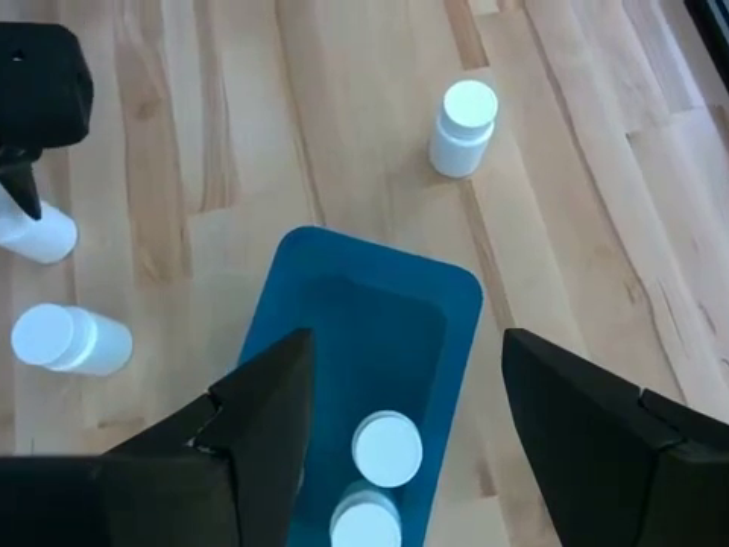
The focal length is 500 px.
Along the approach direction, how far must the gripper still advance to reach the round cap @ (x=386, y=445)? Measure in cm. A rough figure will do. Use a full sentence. Along where the gripper points, the separation between its tips and the round cap @ (x=386, y=445) is 11 cm.
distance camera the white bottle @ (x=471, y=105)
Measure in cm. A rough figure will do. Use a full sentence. Judging by eye, the white bottle @ (x=471, y=105) is 32 cm from the camera.
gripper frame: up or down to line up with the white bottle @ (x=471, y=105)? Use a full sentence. In the end effector's frame, pointing straight at the white bottle @ (x=471, y=105) requires the gripper to move up.
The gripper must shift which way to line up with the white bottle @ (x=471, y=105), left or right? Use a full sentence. Compared with the jaws, the white bottle @ (x=471, y=105) is off to the right.
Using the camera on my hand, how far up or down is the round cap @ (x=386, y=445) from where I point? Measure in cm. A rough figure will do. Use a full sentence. The TCP, moving up or down in the tool frame to center on the round cap @ (x=386, y=445), needs to go 12 cm down.
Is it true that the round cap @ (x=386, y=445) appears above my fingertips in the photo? No.
